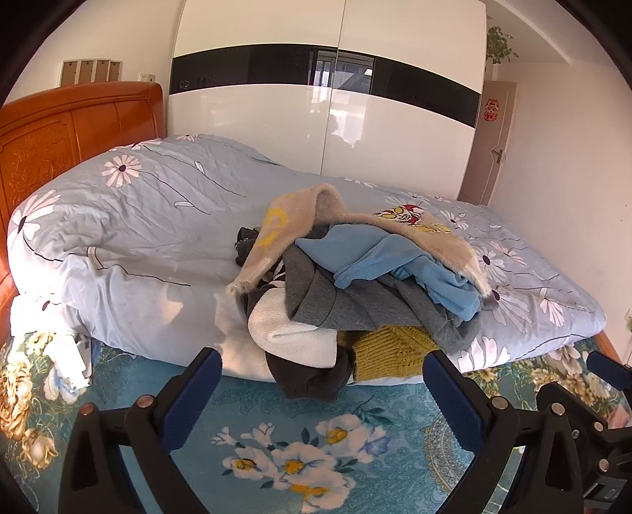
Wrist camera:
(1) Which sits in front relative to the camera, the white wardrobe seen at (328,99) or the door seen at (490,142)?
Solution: The white wardrobe.
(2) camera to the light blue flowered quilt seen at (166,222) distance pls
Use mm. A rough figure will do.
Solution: 551 millimetres.
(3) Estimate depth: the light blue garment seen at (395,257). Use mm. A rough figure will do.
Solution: 284 millimetres.
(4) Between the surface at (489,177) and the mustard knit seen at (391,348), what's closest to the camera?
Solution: The mustard knit seen at (391,348).
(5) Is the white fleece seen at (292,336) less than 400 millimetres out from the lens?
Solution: Yes.
